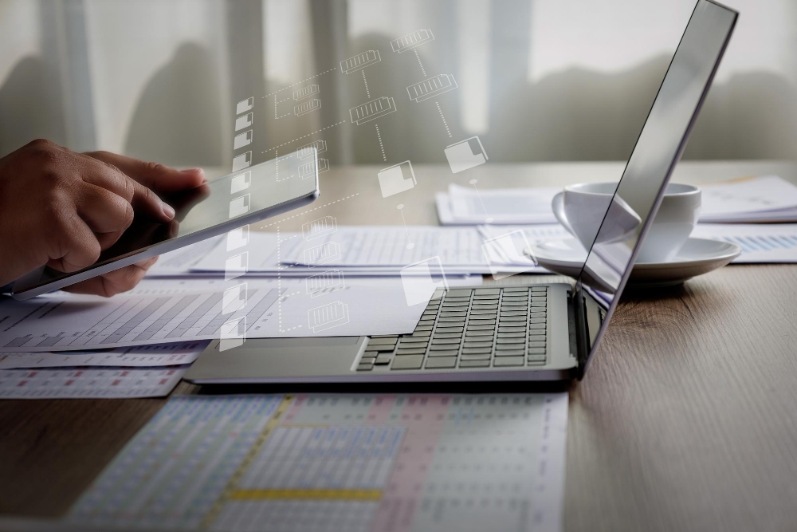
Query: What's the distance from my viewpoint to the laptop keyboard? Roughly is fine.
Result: 25 inches
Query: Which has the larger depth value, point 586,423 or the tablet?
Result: the tablet
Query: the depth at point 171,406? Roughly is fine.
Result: 23 inches
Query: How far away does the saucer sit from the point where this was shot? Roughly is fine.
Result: 29 inches
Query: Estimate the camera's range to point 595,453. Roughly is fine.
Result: 21 inches
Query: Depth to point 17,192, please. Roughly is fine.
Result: 27 inches
